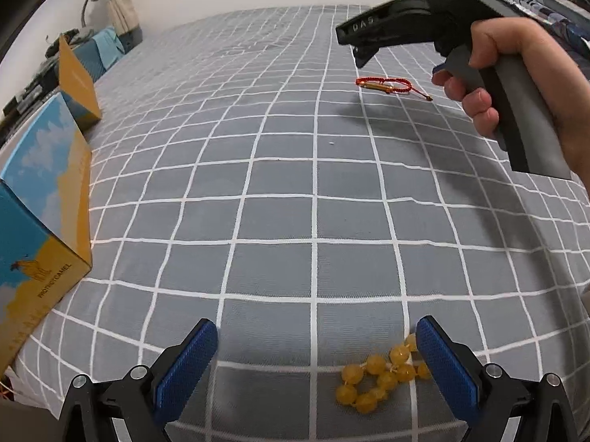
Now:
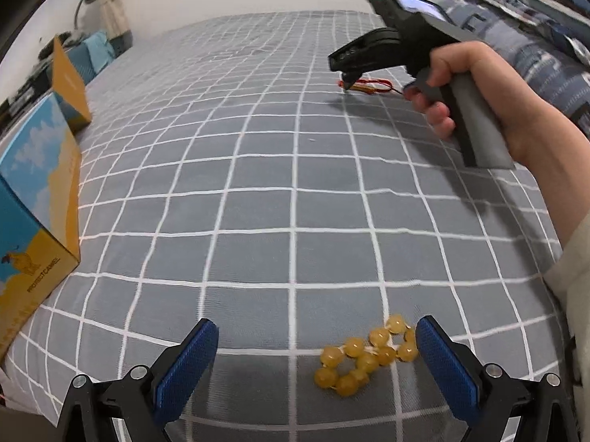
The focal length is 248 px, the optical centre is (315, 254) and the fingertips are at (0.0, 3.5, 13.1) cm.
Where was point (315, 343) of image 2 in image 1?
[336, 360]
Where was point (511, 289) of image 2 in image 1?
[529, 303]
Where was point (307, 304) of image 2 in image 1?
[328, 319]
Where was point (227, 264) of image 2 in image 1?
[246, 275]
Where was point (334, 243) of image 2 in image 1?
[356, 255]
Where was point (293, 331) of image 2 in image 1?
[314, 347]
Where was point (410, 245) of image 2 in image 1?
[432, 257]
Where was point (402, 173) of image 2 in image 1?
[424, 180]
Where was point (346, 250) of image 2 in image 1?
[368, 262]
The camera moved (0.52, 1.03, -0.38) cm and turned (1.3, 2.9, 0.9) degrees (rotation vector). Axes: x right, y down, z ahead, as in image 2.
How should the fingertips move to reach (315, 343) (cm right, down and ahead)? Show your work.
Same point in image 1: (336, 360)
Lens distortion: too large to triangulate
Estimated depth ≈ 11.4 cm
Right of the camera ≈ 0.0 cm
Down from the camera ≈ 4.3 cm
From the fingertips = (right, down, depth) − fingertips = (0.0, 4.3, 11.4) − (0.0, 3.5, 13.1) = (0.0, 0.8, -1.7) cm
Between the fingers? yes
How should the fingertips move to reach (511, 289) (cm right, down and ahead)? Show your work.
Same point in image 1: (529, 303)
Lens distortion: too large to triangulate
Estimated depth ≈ 13.6 cm
Right of the camera ≈ 14.2 cm
Down from the camera ≈ 2.5 cm
From the fingertips = (right, down, depth) − fingertips = (14.2, 2.5, 13.6) − (0.0, 3.5, 13.1) = (14.2, -1.0, 0.5) cm
Between the fingers? no
